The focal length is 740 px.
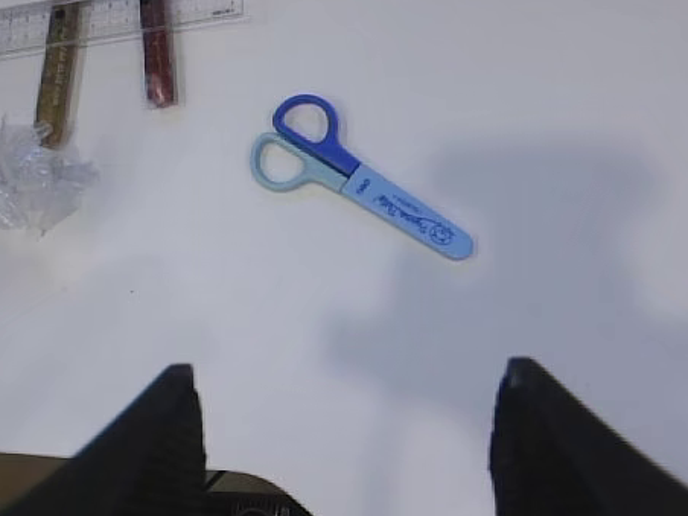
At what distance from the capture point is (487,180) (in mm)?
354

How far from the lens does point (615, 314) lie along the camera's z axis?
32.8cm

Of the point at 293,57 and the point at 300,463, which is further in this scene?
the point at 293,57

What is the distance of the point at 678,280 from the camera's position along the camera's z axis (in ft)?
1.068

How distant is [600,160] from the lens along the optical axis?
34.5 cm

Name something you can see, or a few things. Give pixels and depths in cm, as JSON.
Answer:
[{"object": "blue scissors", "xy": [363, 178], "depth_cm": 36.0}]

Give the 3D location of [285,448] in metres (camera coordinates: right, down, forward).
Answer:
(-0.027, 0.087, 0.346)

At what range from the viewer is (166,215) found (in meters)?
0.386

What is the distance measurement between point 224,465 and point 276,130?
0.165m

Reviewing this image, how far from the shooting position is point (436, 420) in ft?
1.097

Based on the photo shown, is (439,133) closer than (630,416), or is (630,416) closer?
(630,416)

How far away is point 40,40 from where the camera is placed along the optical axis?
41.9 cm

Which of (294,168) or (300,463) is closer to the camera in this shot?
(300,463)

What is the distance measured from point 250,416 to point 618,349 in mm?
168

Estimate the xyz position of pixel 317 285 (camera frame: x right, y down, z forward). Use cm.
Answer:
(-1.3, 1.3, 36.0)

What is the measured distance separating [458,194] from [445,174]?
0.040 feet

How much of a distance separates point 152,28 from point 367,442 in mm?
246

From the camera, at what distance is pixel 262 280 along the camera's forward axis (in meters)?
0.367
